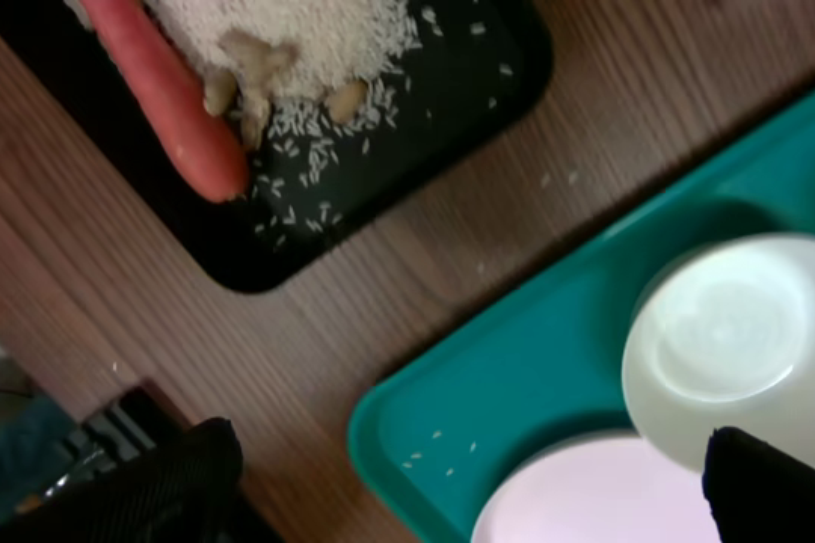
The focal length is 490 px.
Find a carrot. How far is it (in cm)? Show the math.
Location: (195, 136)
Opposite edges: (142, 109), (195, 75)
Apparent size = sqrt((195 - 142)**2 + (109 - 75)**2) = 63 px
Actual size ~ 2.8 cm
Distance from the camera = focal length * actual size / apparent size = 490 * 2.8 / 63 = 21.8 cm
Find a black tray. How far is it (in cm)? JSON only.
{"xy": [464, 100], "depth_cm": 23.4}
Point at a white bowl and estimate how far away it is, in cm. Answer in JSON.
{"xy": [768, 352], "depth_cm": 25.6}
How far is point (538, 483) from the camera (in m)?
0.30
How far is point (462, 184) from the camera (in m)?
0.25
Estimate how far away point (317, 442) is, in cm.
31.0
